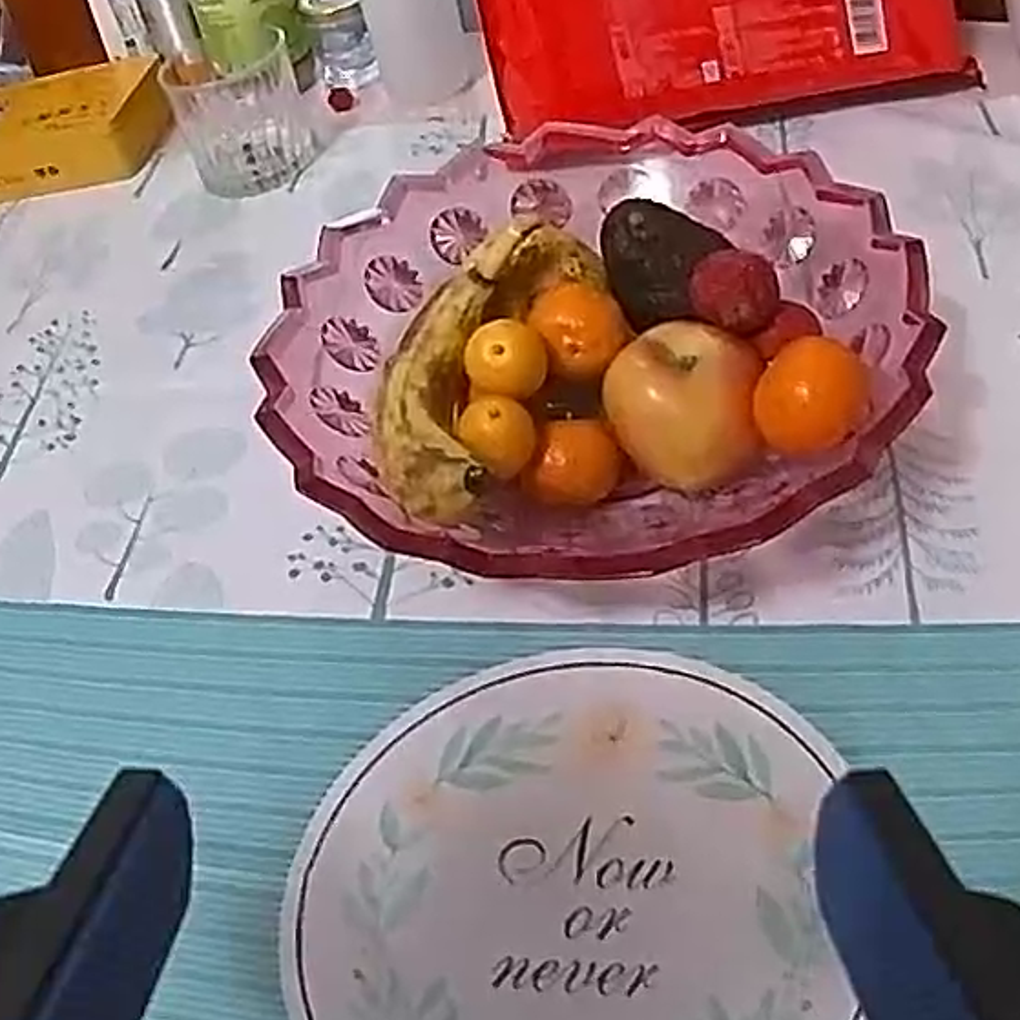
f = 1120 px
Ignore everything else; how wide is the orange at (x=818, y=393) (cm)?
Roughly 4.5 centimeters.

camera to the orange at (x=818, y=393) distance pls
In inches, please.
Estimated at 14.9 inches.

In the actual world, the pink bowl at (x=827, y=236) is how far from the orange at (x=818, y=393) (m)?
Close to 0.125 meters.

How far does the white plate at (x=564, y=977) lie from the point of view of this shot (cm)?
Close to 33.1 centimeters.

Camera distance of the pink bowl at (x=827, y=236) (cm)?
47.1 centimeters, roughly.

